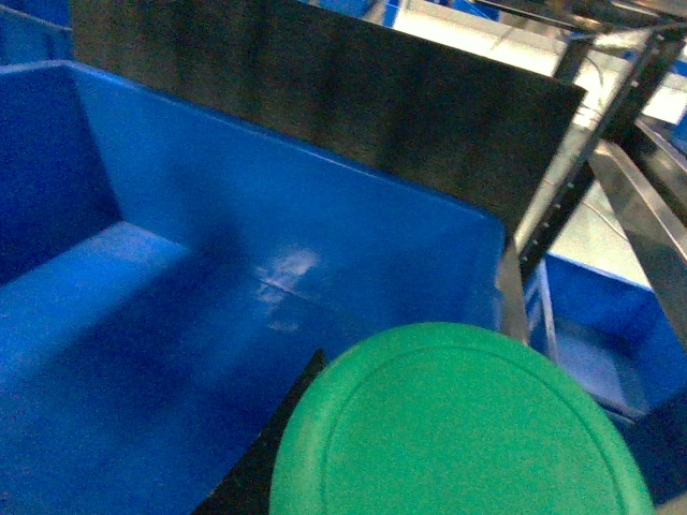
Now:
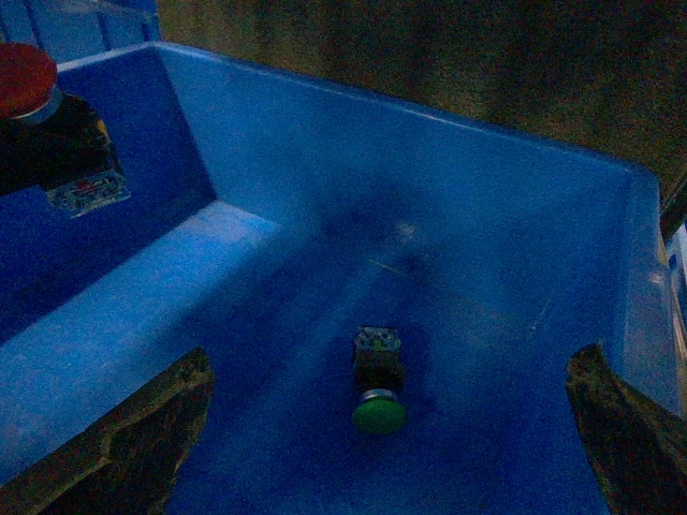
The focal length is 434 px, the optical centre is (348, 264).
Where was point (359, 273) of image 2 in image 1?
[263, 295]
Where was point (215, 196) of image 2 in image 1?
[121, 217]
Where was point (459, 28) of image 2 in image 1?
[356, 89]
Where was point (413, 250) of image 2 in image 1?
[314, 276]
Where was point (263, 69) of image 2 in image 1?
[180, 101]
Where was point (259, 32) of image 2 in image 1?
[177, 68]
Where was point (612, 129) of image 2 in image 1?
[473, 182]
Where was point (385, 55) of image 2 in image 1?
[294, 103]
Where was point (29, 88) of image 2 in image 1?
moved
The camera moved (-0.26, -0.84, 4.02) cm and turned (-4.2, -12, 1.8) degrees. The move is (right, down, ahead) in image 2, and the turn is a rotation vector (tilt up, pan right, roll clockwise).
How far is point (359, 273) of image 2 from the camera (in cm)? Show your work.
Match in image 1: (263, 295)
Lens distortion: small
With the camera's turn undone = (263, 295) rotated by (4.2, 12, -1.8) degrees = (356, 264)
Shift in y = 264 − 273 = -9 px, too small to triangulate
Depth by eye ≈ 42.9 cm
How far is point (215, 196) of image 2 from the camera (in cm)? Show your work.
Match in image 1: (121, 217)
Lens distortion: small
With the camera's turn undone = (121, 217) rotated by (4.2, 12, -1.8) degrees = (223, 195)
Shift in x = 223 − 215 = 8 px, too small to triangulate
Depth by eye ≈ 51.2 cm
